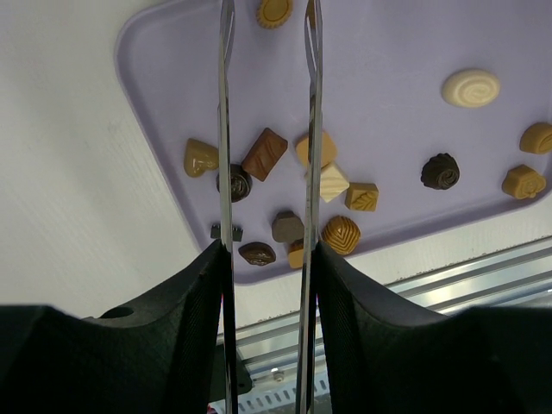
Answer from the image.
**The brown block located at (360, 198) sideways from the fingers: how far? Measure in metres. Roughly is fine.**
Probably 0.07 metres to the right.

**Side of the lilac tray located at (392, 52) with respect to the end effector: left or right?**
Confirmed: right.

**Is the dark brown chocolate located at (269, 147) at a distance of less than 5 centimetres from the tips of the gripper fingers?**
No

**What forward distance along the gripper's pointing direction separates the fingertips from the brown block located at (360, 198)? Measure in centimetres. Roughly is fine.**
Estimated 10 centimetres.

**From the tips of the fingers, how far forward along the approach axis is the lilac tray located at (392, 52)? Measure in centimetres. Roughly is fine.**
The lilac tray located at (392, 52) is 15 centimetres ahead.

